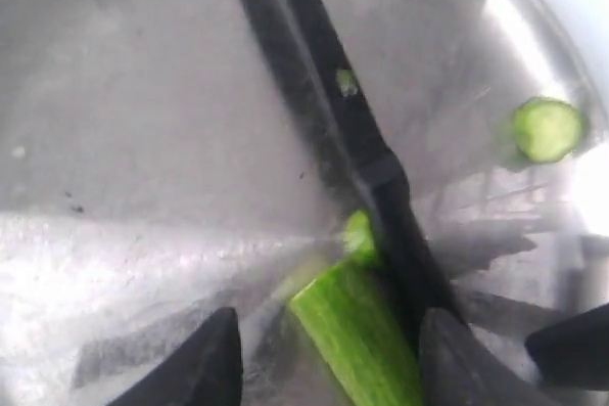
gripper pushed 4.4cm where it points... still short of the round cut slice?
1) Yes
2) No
1
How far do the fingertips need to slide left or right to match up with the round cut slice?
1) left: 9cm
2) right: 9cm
2
